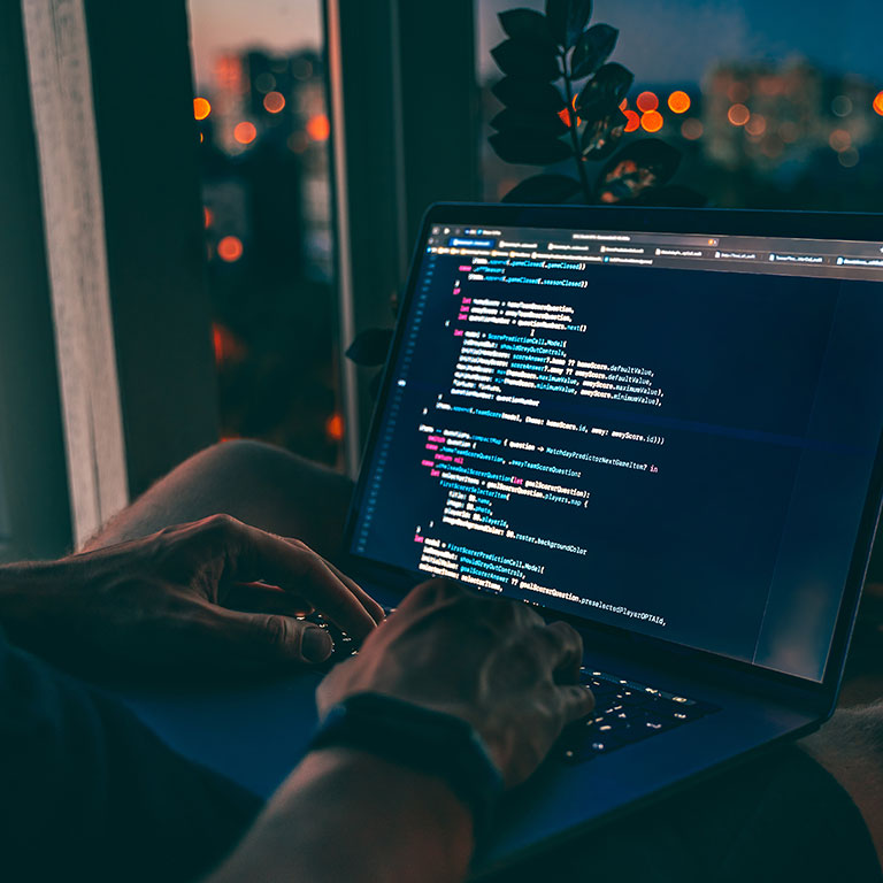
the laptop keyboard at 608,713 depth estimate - 70.3 cm.
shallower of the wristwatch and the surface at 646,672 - The wristwatch.
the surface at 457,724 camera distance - 58.4 cm.
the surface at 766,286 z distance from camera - 75.6 cm.
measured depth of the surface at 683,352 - 77.7 cm.
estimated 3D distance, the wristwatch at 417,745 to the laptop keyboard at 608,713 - 15.2 cm.
